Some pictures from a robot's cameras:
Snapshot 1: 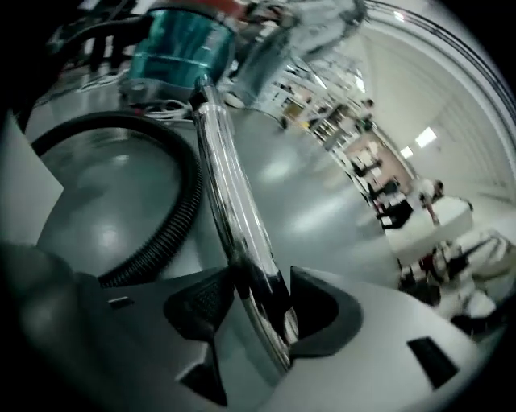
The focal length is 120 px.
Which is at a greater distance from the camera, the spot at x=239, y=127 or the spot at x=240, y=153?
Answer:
Out of the spot at x=239, y=127 and the spot at x=240, y=153, the one further from the camera is the spot at x=239, y=127.
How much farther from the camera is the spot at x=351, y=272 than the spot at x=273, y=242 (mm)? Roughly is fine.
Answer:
Relative to the camera, the spot at x=351, y=272 is deeper than the spot at x=273, y=242 by 104 mm.
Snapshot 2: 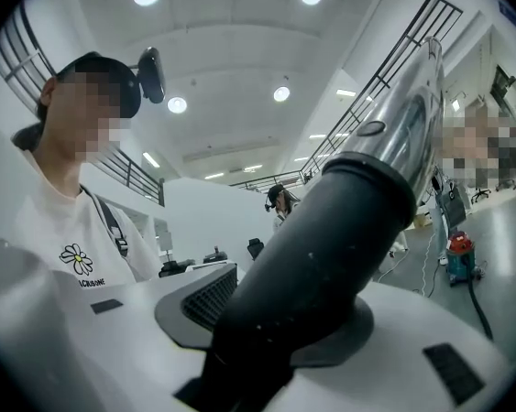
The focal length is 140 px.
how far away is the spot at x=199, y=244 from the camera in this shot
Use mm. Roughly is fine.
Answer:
The spot at x=199, y=244 is at a depth of 3914 mm.
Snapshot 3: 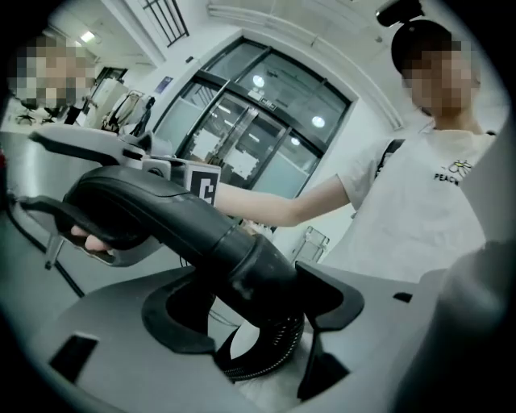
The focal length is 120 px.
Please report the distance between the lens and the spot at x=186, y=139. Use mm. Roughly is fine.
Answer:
The distance from the camera to the spot at x=186, y=139 is 2224 mm.
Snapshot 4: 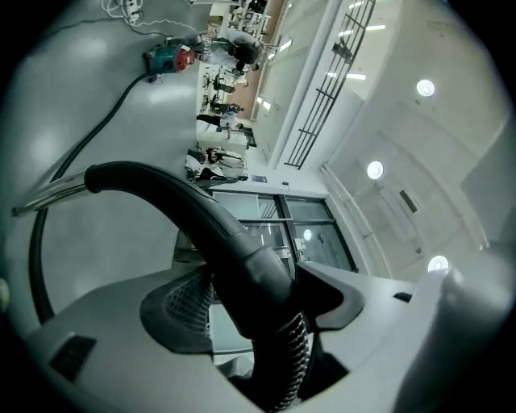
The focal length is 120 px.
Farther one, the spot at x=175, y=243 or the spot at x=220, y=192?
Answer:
Comparing how far the spot at x=175, y=243 and the spot at x=220, y=192 are from the camera, the farther is the spot at x=220, y=192.
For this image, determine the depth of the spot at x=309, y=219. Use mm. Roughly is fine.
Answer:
The spot at x=309, y=219 has a depth from the camera of 3512 mm.
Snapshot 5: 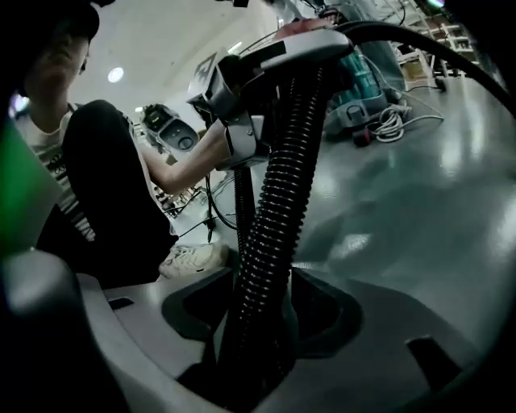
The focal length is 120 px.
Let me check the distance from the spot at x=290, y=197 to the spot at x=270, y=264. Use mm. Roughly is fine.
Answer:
The actual distance between the spot at x=290, y=197 and the spot at x=270, y=264 is close to 61 mm.
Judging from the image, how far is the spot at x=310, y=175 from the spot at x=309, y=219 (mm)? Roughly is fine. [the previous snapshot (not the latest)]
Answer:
The Euclidean distance from the spot at x=310, y=175 to the spot at x=309, y=219 measures 2080 mm.
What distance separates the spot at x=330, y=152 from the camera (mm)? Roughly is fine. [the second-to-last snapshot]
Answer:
Along the camera's viewing axis, the spot at x=330, y=152 is 4300 mm out.
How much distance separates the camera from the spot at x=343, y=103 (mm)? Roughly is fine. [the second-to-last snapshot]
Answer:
The estimated depth of the spot at x=343, y=103 from the camera is 2742 mm.
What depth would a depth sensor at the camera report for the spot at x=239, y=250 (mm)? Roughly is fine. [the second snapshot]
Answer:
Looking through the camera, the spot at x=239, y=250 is about 4019 mm away.
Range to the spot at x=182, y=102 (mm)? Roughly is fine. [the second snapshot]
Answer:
The spot at x=182, y=102 is at a depth of 3028 mm.
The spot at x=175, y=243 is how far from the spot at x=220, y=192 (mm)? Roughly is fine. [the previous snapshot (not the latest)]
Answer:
The segment joining the spot at x=220, y=192 and the spot at x=175, y=243 has a length of 1864 mm.
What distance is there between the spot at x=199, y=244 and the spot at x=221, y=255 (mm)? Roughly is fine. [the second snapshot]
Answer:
The real-world distance between the spot at x=199, y=244 and the spot at x=221, y=255 is approximately 948 mm.
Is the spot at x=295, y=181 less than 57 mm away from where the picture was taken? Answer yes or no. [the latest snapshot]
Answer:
no
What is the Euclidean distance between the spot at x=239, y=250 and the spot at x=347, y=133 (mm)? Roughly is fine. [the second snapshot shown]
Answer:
The spot at x=347, y=133 lies at a distance from the spot at x=239, y=250 of about 5221 mm.
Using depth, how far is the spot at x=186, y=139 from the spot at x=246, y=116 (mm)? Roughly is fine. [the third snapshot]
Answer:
In the real scene, the spot at x=186, y=139 and the spot at x=246, y=116 are separated by 1369 mm, point to point.
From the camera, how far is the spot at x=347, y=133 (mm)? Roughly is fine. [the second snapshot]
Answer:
From the lens, the spot at x=347, y=133 is about 3869 mm away.
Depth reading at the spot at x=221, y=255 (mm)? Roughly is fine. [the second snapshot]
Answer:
The depth of the spot at x=221, y=255 is 3387 mm.
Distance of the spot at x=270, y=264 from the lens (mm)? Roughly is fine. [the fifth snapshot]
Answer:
The camera sees the spot at x=270, y=264 at a depth of 101 mm.
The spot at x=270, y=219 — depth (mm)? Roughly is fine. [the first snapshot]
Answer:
Along the camera's viewing axis, the spot at x=270, y=219 is 277 mm out.
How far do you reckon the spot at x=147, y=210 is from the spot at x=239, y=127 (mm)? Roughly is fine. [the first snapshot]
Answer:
The estimated distance from the spot at x=239, y=127 to the spot at x=147, y=210 is 463 mm.
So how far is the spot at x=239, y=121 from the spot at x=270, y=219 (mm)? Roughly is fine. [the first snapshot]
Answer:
distance from the spot at x=239, y=121 to the spot at x=270, y=219 is roughly 490 mm
